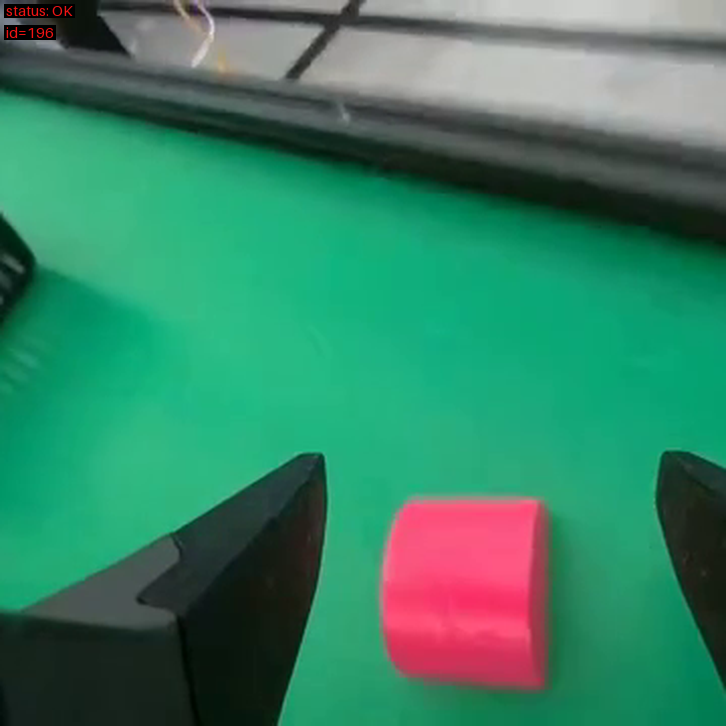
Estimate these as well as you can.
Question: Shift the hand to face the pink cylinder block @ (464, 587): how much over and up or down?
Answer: 0.3 centimetres left; 3.0 centimetres down

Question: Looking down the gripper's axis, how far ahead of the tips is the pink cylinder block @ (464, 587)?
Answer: About 1.0 centimetres

